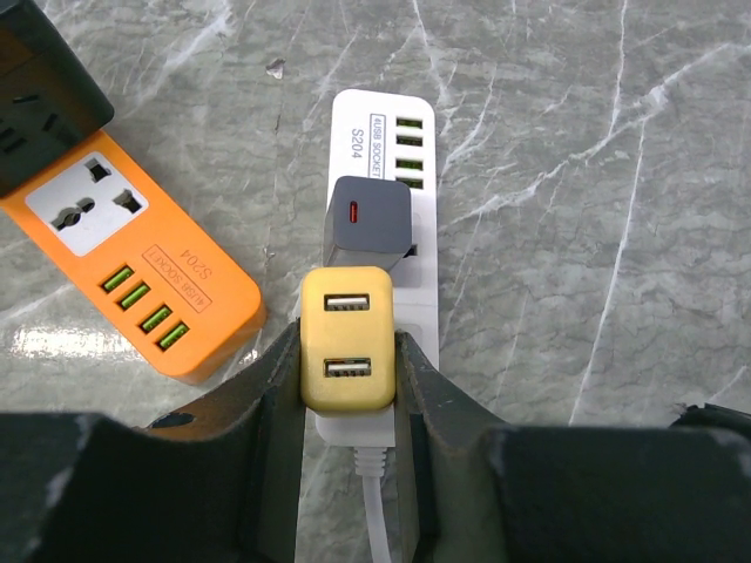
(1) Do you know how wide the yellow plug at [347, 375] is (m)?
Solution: 0.025
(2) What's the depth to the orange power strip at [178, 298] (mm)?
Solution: 176
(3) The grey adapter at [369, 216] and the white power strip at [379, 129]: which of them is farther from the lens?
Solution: white power strip
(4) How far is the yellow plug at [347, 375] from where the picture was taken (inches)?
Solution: 4.8
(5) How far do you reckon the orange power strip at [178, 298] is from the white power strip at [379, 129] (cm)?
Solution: 11.4
